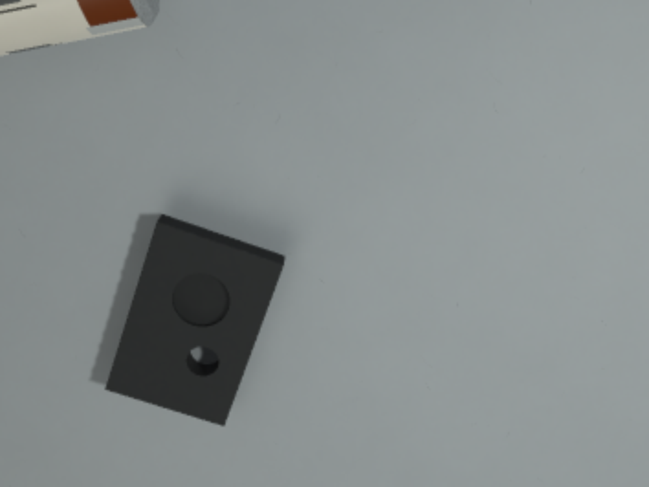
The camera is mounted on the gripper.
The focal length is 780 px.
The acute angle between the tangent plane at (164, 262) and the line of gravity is 90°.
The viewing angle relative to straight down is 17°.
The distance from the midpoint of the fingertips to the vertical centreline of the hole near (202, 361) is 94 mm.
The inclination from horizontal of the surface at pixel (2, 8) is 20°.
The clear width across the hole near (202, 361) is 17 mm.
